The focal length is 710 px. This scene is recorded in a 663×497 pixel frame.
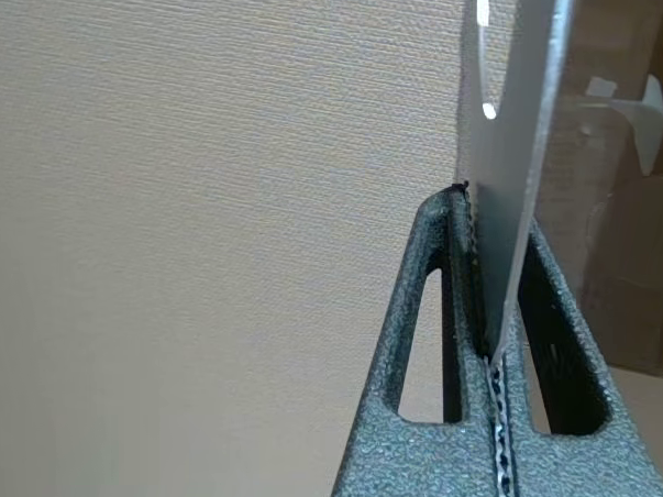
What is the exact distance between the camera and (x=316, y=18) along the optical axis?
0.185 meters

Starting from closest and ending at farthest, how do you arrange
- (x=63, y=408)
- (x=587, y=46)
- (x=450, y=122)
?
(x=587, y=46)
(x=450, y=122)
(x=63, y=408)

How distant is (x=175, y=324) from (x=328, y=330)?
6.3 centimetres

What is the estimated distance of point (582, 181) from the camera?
0.173 meters

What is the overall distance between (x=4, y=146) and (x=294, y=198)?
0.335 feet

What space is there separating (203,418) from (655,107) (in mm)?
230

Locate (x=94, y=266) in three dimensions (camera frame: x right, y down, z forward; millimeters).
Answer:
(-87, 7, 274)

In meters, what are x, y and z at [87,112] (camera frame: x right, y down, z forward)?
(-0.075, -0.042, 0.228)

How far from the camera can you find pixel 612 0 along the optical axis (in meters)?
0.145

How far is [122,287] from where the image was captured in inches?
10.85

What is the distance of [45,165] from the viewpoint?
0.814 ft

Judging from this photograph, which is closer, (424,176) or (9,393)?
(424,176)

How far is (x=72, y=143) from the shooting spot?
0.780ft

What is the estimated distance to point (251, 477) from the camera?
33.3 cm

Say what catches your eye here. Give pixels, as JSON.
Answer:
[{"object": "sign", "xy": [521, 73]}]

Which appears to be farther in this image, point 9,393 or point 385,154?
point 9,393

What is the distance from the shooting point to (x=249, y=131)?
0.701ft

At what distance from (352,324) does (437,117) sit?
0.089 m
